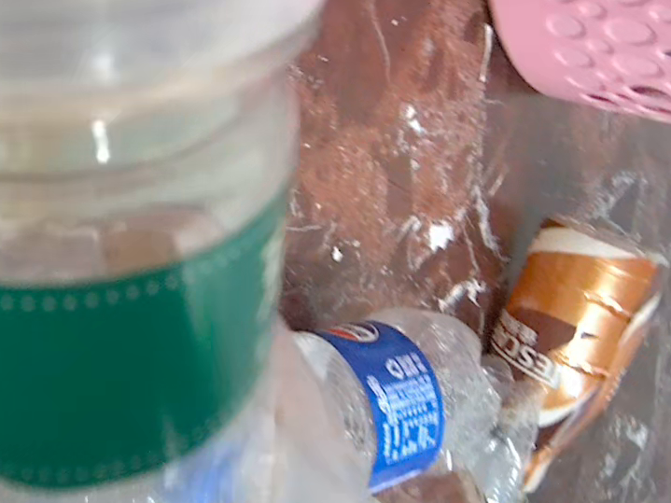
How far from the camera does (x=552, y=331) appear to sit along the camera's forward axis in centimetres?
39.3

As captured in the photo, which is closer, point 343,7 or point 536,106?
point 343,7

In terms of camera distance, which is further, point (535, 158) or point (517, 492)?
point (535, 158)

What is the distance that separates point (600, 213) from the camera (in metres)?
0.503

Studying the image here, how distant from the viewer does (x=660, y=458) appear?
723mm

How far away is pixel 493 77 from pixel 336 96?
0.391 ft

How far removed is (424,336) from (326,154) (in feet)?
0.257

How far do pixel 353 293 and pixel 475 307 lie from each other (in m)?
0.111

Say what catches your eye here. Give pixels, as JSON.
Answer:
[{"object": "clear bottle", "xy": [76, 253]}]

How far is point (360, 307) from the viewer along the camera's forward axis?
32.8cm

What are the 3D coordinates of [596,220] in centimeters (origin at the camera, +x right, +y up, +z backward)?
(16.1, 2.5, -50.2)

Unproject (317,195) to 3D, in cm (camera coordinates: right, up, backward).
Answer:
(-0.9, 2.3, -28.4)

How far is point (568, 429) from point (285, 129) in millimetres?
237

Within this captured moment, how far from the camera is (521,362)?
0.401 metres

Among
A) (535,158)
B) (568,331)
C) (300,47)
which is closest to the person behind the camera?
(300,47)

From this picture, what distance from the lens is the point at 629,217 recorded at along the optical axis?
1.776ft

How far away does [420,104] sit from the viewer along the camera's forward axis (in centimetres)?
32.4

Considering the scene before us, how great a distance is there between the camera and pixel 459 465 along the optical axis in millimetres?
317
